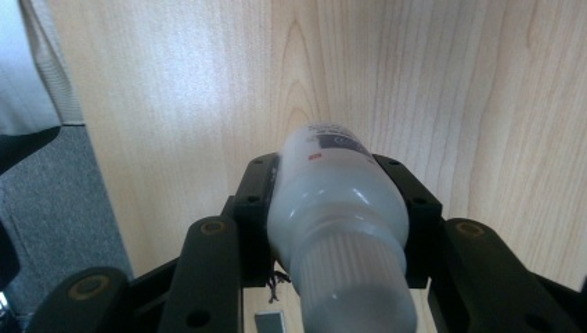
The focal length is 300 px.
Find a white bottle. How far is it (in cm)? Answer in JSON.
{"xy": [337, 219], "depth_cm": 6.5}
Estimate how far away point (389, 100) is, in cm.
17.3
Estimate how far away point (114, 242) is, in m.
0.94
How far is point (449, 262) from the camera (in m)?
0.07
